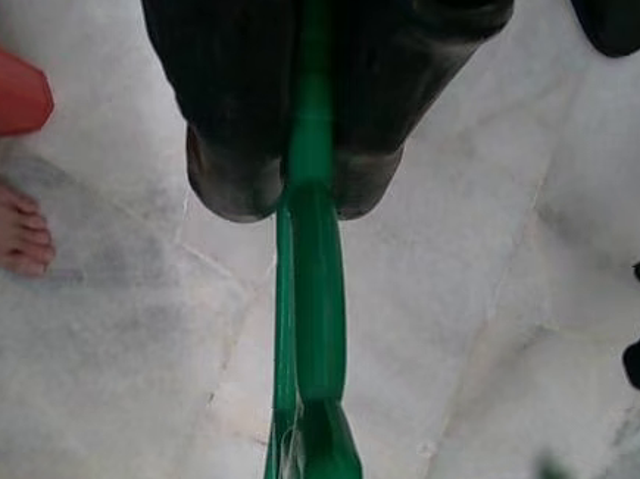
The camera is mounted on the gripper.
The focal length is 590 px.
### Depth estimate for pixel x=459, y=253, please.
approximately 0.657 m

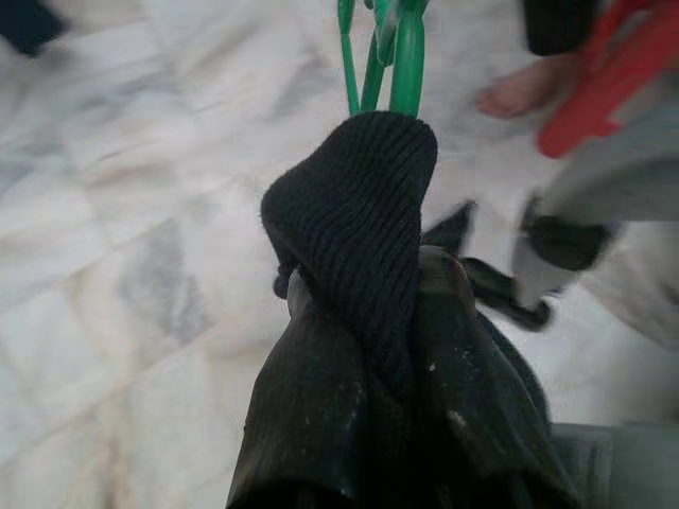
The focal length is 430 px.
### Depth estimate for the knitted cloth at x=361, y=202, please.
approximately 0.070 m

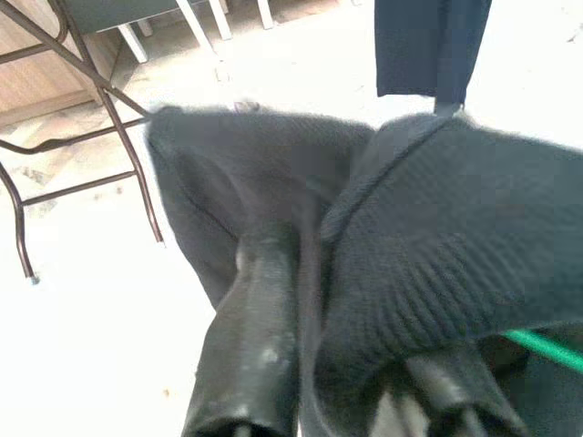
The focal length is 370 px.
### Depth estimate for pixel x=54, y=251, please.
approximately 1.027 m

